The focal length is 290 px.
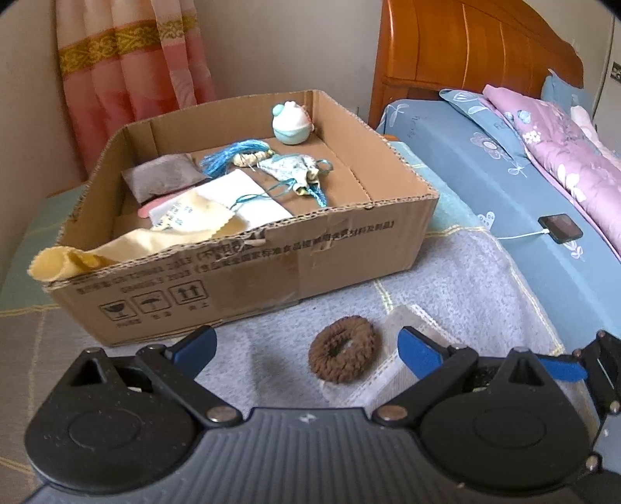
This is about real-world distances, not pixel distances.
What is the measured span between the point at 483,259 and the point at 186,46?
0.716m

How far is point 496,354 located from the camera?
0.173 m

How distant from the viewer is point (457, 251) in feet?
0.784

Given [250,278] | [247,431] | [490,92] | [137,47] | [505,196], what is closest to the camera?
[247,431]

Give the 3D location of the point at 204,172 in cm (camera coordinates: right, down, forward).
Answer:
(-10.9, -9.4, 28.5)

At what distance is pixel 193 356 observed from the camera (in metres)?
0.109

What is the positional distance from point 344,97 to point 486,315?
1058 millimetres

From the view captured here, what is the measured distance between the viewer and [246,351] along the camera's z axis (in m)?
0.180

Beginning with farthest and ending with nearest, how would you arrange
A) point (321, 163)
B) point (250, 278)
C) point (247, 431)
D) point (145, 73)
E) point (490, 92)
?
point (490, 92), point (145, 73), point (321, 163), point (250, 278), point (247, 431)

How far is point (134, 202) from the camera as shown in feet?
0.841

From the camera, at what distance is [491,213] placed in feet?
1.869

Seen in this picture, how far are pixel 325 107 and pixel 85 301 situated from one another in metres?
0.307

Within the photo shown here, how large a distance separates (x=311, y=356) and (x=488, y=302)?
15.5 cm

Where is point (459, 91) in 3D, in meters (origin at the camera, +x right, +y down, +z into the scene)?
(0.556, -0.619, 0.813)

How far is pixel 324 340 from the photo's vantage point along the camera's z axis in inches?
6.54

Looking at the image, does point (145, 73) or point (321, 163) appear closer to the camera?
point (321, 163)

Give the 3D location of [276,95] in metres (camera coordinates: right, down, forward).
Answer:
(-0.037, -0.201, 0.311)

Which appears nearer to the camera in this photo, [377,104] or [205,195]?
[205,195]

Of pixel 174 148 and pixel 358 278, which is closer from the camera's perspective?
pixel 358 278

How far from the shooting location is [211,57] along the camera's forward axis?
29.04 inches

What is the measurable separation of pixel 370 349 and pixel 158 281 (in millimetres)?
122

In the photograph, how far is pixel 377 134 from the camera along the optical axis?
0.222m

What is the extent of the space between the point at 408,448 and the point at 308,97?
1.212 feet
